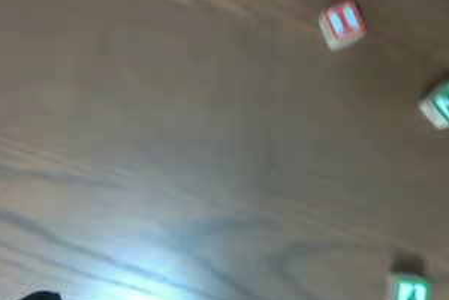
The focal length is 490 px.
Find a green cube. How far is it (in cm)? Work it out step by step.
Position in the image: (407, 290)
Endpoints: (386, 293), (428, 297)
Span in pixels = sqrt((428 - 386)**2 + (297 - 293)**2) = 42 px
Real span ~ 3.6 cm
Depth = focal length * real span / span in pixels = 490 * 3.6 / 42 = 42.0 cm
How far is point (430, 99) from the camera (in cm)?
44.9
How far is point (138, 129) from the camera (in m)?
0.45
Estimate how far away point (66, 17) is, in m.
0.45
